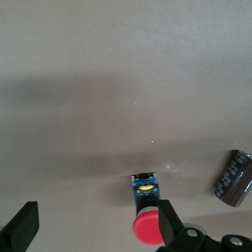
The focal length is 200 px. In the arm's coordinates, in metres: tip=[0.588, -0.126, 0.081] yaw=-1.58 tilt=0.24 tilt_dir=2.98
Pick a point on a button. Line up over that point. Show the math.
Button: pixel (147, 228)
Where the gripper would land: (106, 155)
Gap right in the picture ≈ 0.042 m
Gap up in the picture ≈ -0.040 m
Picture right, in the arm's axes = (cos(yaw), sin(yaw)) = (cos(-1.58), sin(-1.58)) = (-0.009, -1.000)
Picture up, in the arm's axes = (-sin(yaw), cos(yaw)) = (1.000, -0.009)
Move = gap right × picture right + gap up × picture up = 0.042 × (-0.009, -1.000) + (-0.040) × (1.000, -0.009) = (-0.040, -0.042) m
Goal = tip + move = (0.588, -0.126) + (-0.040, -0.042) = (0.548, -0.168) m
Distance to move = √((-0.040)² + (-0.042)²) = 0.058 m
Lined up before moving (within 0.02 m)? 0.058 ≥ 0.02, so no
